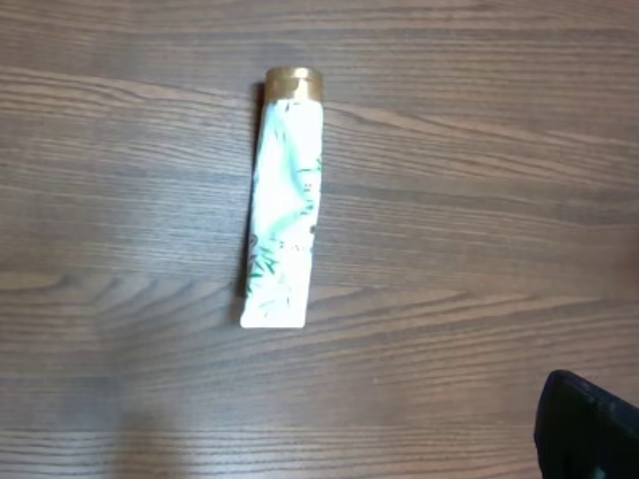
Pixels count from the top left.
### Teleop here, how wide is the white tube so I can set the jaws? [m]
0.056m

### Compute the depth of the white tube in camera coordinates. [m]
0.419m

